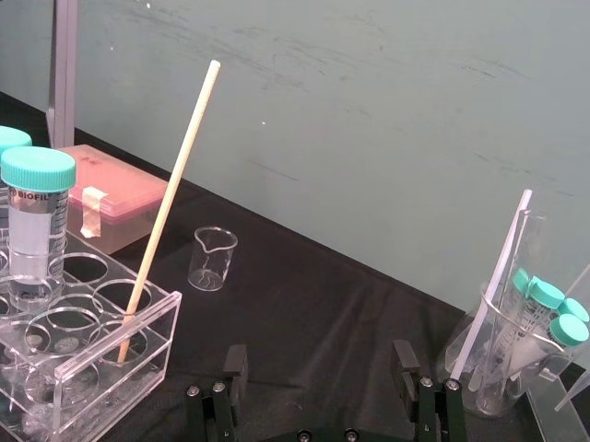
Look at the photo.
what depth is the surface at (x=257, y=128) at
1) 121.6 cm 2) 48.6 cm 3) 30.7 cm 4) 76.9 cm
4

which one is more distant the surface at (x=328, y=70) or the surface at (x=167, y=353)
1) the surface at (x=167, y=353) 2) the surface at (x=328, y=70)
2

Depth reading at the surface at (x=82, y=72)?
1) 44.2 cm 2) 86.7 cm
2

How do the surface at (x=457, y=40) and the surface at (x=82, y=107) compare, which is closer to the camera?
1) the surface at (x=457, y=40) 2) the surface at (x=82, y=107)
1

Tell me the distance between the surface at (x=257, y=128) and the surface at (x=430, y=28).
1) 8.1 cm 2) 79.5 cm 3) 17.3 cm 4) 37.1 cm
4

Could you tell me how far apart the surface at (x=82, y=107) and the surface at (x=328, y=70) really are?
1) 34.3 cm 2) 63.7 cm
2

What distance is the surface at (x=430, y=28) from the camera at?
1) 151.8 cm 2) 61.0 cm 3) 96.2 cm
2

